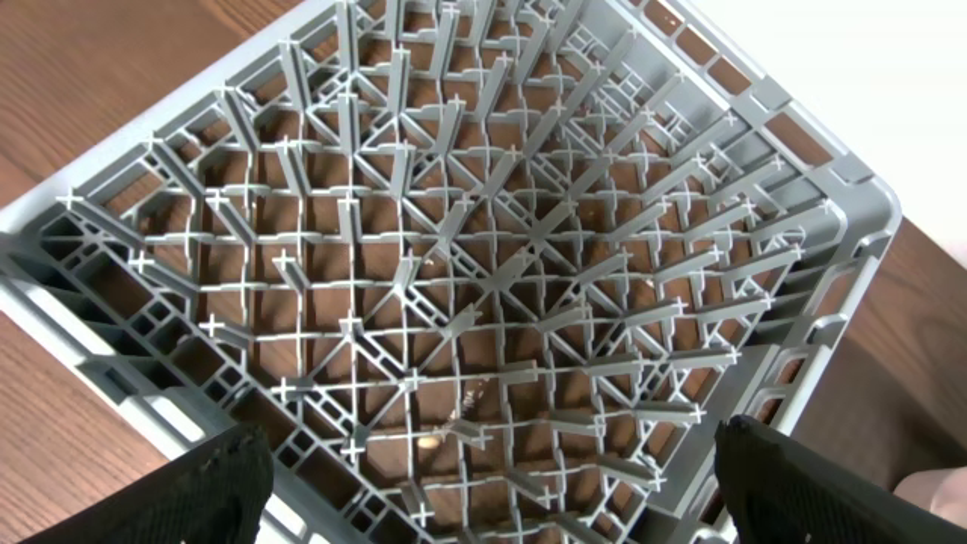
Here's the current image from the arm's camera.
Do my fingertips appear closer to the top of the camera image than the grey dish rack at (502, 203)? no
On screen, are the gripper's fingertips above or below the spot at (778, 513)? above
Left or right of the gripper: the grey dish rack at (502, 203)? right
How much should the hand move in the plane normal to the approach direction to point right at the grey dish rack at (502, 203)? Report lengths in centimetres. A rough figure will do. right 1; down 6
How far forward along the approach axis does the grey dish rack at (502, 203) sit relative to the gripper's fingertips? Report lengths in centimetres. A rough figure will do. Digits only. 34
